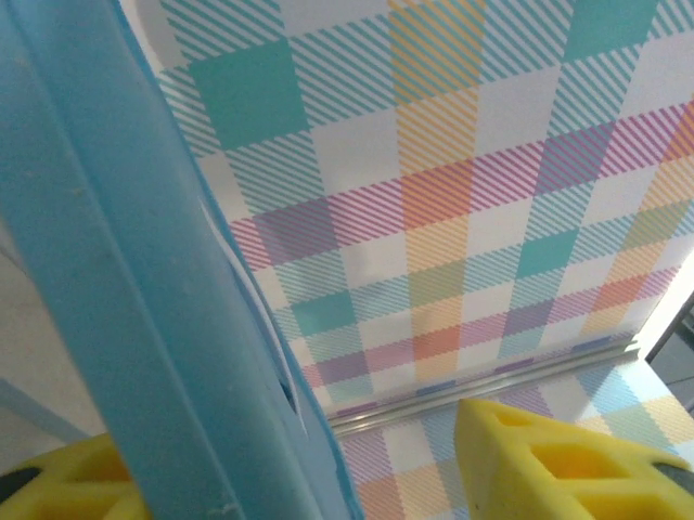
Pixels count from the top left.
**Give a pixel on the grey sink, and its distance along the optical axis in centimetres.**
I don't see a grey sink.

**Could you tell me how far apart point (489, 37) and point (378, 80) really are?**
Looks like 10.9 cm.

